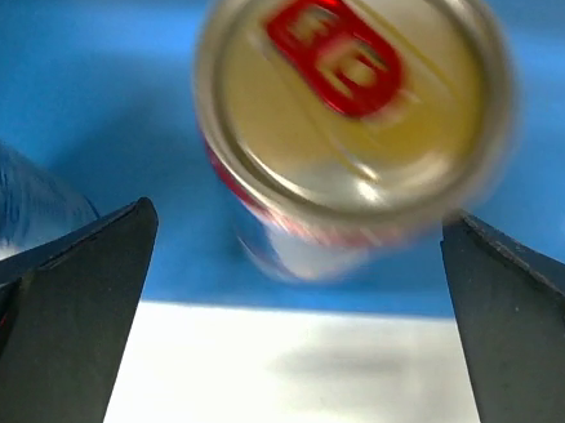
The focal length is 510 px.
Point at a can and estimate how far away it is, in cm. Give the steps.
Position in the image: (354, 75)
Opposite edges: (209, 149), (503, 40)
Span in pixels = √((503 − 209)² + (149 − 40)²) = 314 px
Physical span ≈ 5.1 cm
Depth = focal length × physical span ÷ span in pixels = 510 × 5.1 ÷ 314 = 8.3 cm
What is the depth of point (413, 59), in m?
0.082
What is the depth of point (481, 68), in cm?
8.3
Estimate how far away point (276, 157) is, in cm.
7.6
